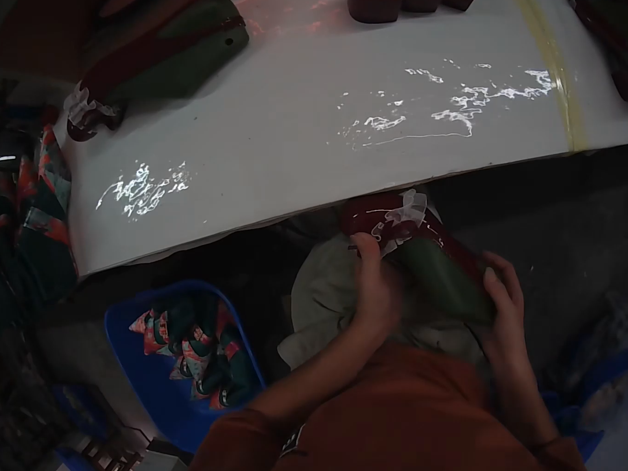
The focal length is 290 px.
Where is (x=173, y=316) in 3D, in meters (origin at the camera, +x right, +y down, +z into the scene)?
(-0.397, 0.225, 0.705)

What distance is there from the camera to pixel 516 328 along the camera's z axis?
0.267m

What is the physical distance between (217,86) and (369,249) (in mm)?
237

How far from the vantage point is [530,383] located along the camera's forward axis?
248mm

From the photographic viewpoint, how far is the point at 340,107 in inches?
9.85

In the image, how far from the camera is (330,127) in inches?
10.04

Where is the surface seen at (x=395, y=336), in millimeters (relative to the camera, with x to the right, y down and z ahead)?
(128, 161, 417)

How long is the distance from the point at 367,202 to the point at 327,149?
6.8cm

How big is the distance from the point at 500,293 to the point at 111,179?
0.515 metres

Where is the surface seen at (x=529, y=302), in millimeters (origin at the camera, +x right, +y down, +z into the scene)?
(912, 289, 934)

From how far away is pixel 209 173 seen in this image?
283 mm

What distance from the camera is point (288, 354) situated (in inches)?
17.11

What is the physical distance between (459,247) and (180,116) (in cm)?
36.8

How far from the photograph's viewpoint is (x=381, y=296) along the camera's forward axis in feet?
0.981

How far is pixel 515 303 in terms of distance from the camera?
10.92 inches

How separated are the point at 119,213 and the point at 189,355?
52.9cm

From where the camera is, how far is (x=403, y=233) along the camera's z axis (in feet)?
0.914
